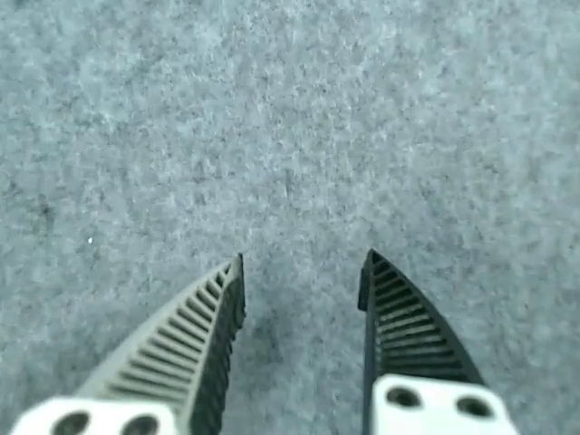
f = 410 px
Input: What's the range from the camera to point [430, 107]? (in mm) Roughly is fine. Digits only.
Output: 156
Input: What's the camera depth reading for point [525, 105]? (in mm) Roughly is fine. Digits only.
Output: 159
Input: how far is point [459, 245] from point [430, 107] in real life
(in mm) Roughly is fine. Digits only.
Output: 53
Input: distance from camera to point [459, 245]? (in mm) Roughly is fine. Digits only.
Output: 155
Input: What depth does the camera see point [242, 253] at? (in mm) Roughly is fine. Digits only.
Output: 147
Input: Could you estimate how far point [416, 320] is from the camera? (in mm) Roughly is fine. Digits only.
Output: 97
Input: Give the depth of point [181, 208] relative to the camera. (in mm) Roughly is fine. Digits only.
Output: 147
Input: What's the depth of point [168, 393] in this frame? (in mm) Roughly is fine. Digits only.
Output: 80
